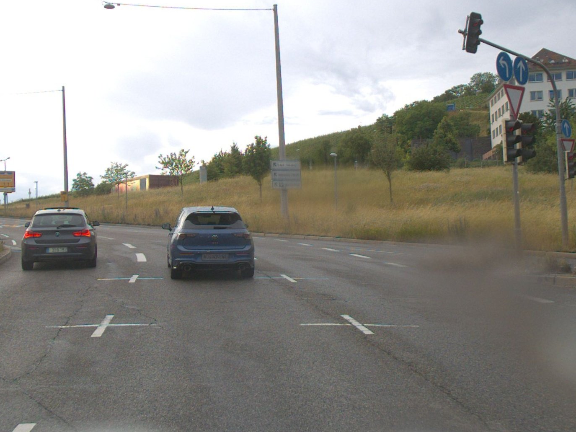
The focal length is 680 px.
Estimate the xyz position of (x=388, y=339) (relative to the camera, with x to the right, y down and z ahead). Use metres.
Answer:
(1.15, 1.35, 7.85)

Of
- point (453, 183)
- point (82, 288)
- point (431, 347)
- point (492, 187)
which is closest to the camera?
point (431, 347)

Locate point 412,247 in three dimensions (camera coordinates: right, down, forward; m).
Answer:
(4.65, 1.12, 25.43)

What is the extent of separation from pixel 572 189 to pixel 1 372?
142 ft

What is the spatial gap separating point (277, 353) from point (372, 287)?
18.3 ft

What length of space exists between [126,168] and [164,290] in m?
65.6

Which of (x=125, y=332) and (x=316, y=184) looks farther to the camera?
(x=316, y=184)

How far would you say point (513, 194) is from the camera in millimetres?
42820

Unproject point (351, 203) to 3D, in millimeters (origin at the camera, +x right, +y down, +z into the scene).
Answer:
(4118, -788, 44169)

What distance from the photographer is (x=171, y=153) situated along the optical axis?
63726mm

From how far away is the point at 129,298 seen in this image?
38.0 ft

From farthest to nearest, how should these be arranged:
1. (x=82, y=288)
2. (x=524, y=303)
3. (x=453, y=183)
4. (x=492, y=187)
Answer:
(x=453, y=183)
(x=492, y=187)
(x=82, y=288)
(x=524, y=303)

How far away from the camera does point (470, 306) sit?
10.2m

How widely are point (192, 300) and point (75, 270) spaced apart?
6.27 meters

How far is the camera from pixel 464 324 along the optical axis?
8719 mm

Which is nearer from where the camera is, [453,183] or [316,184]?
[453,183]

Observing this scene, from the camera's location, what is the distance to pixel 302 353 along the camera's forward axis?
282 inches

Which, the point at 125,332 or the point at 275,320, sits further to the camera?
the point at 275,320

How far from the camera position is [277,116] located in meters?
36.7

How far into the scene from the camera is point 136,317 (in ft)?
31.1

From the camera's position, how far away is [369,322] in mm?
8973

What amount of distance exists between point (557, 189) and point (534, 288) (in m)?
35.0

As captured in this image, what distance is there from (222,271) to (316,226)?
1918cm
